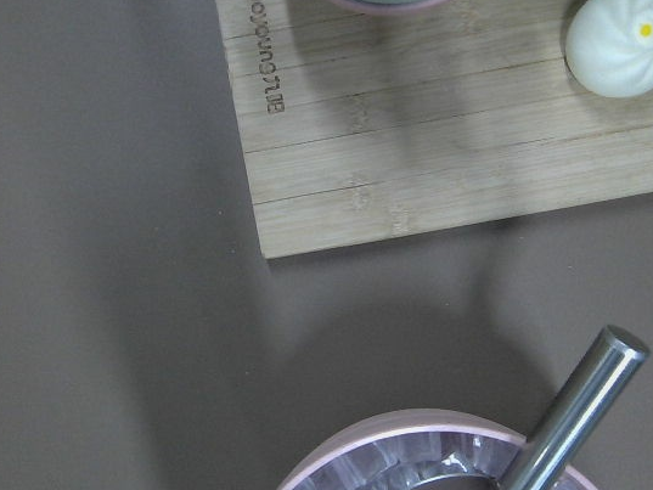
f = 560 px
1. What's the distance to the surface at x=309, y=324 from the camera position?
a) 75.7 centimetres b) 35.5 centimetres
b)
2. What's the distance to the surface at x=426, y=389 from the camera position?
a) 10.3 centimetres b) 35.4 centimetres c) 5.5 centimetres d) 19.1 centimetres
b)
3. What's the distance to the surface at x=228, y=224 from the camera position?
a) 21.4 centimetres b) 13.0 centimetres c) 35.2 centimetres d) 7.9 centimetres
c)
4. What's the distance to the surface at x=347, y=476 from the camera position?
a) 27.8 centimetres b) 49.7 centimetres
a)
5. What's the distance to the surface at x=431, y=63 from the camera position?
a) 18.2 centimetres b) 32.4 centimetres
b)
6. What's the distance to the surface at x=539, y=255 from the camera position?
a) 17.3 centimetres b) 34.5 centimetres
b)
